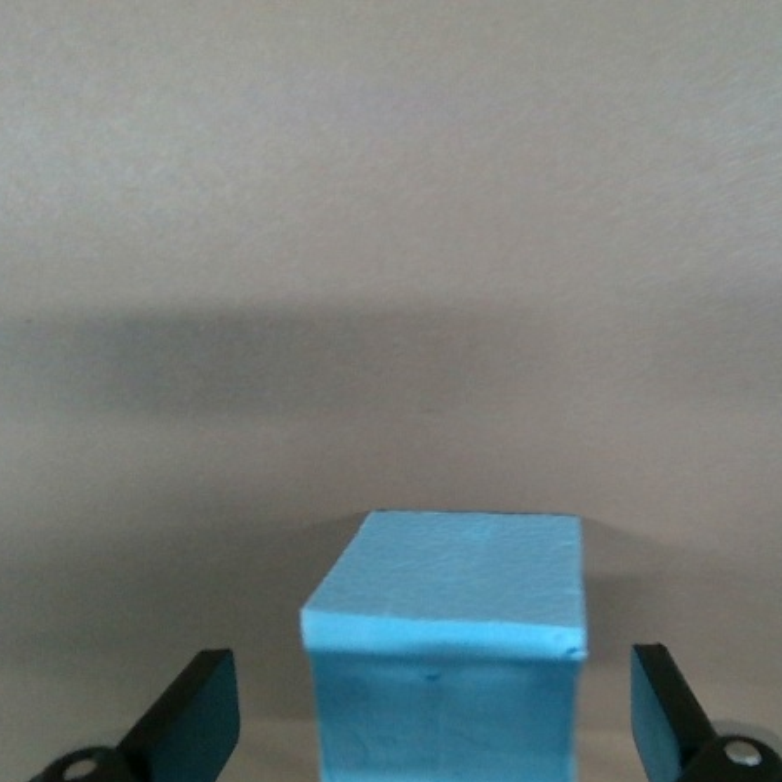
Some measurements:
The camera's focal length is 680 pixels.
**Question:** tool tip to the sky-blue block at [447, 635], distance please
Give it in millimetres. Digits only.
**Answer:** 43

